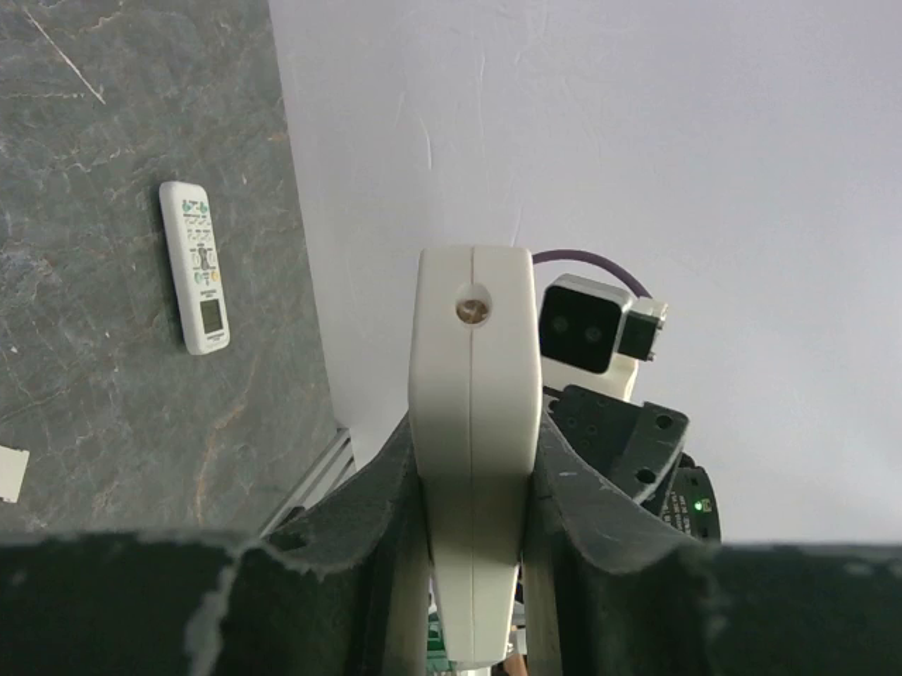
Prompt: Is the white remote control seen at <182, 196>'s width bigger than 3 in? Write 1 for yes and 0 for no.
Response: 0

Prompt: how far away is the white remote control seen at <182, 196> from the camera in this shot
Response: The white remote control seen at <182, 196> sits 18.0 in from the camera.

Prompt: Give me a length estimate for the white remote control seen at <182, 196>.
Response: Along its longest axis, the white remote control seen at <182, 196> measures 5.1 in.

